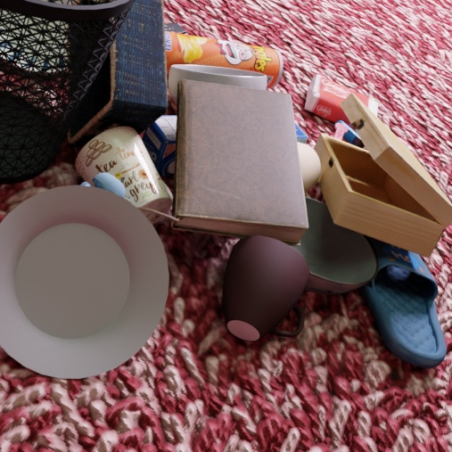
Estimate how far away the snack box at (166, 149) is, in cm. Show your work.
Opposite edges: (152, 159), (295, 122)
Real size: about 19.3 cm
Size in the image = sqrt((295 - 152)^2 + (159 - 122)^2) = 148 px
Focal length: about 820 px
Depth = focal length * real size / size in the image = 820 * 19.3 / 148 = 106.9 cm
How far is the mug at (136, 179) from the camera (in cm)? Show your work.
Opposite edges: (102, 131), (153, 223)
Real size: about 12.0 cm
Size in the image = sqrt((153 - 102)^2 + (223 - 131)^2) = 105 px
Depth = focal length * real size / size in the image = 820 * 12.0 / 105 = 93.7 cm
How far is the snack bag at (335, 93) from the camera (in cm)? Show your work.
Opposite edges: (309, 84), (377, 114)
Real size: about 11.6 cm
Size in the image = sqrt((377 - 309)^2 + (114 - 84)^2) = 74 px
Depth = focal length * real size / size in the image = 820 * 11.6 / 74 = 128.5 cm
